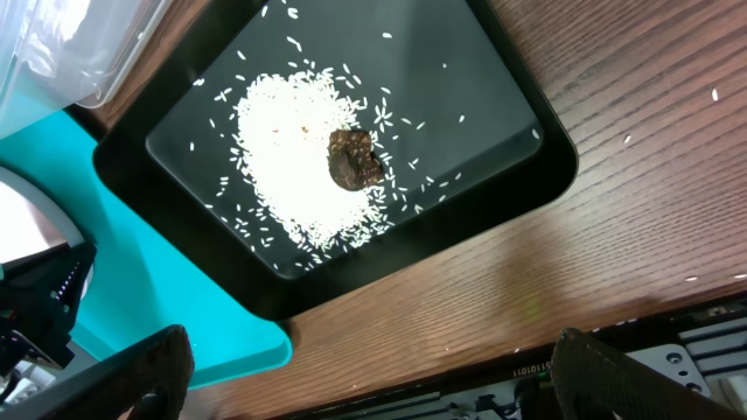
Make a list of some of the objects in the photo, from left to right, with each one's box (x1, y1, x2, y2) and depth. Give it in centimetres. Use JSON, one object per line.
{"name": "clear plastic container", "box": [0, 0, 172, 139], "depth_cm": 24.2}
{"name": "turquoise tray", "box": [0, 112, 292, 388], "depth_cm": 40.4}
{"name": "black tray", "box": [95, 0, 577, 320], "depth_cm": 23.9}
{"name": "brown lump", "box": [328, 131, 384, 191], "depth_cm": 24.1}

